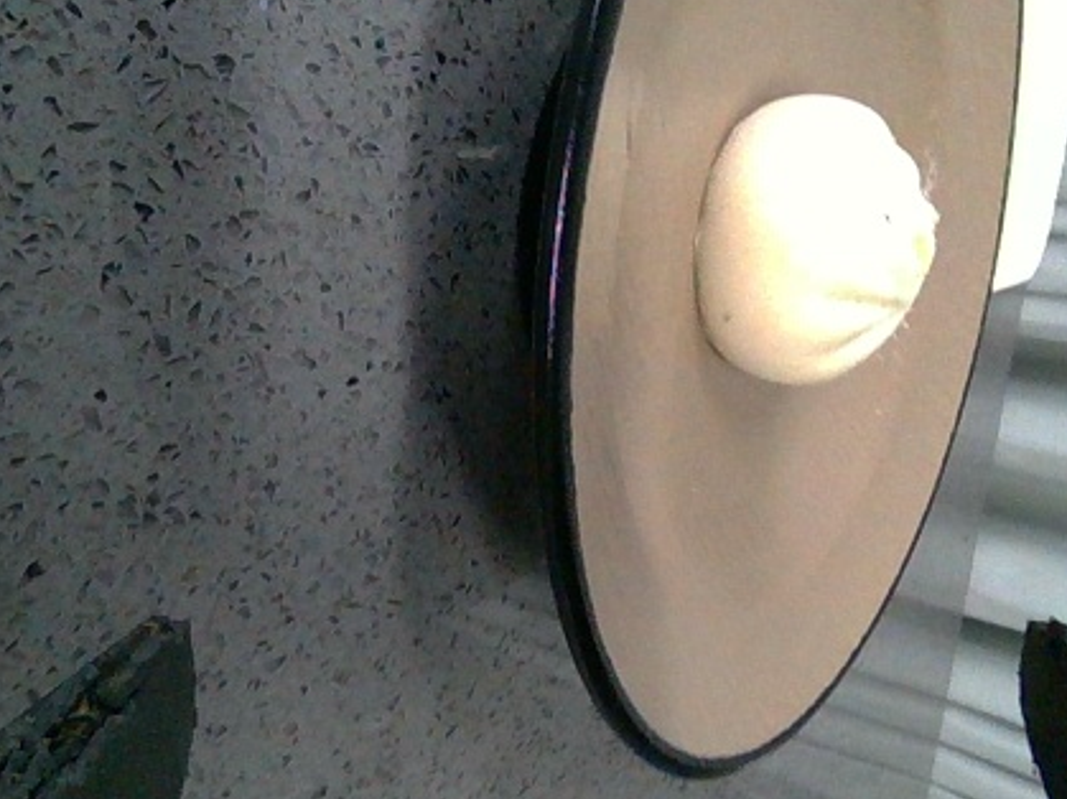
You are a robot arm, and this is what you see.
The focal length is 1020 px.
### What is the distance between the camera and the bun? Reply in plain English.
Close to 18.6 cm.

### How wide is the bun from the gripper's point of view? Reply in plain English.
Probably around 4.5 cm.

